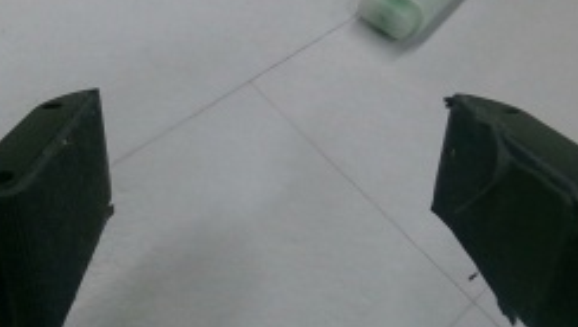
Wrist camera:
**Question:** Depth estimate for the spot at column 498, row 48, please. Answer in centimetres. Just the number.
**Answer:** 19.4

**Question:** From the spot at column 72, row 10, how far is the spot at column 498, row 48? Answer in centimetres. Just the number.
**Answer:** 15.1

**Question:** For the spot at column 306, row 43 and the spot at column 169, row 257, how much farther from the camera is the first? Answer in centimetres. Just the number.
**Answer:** 4.7

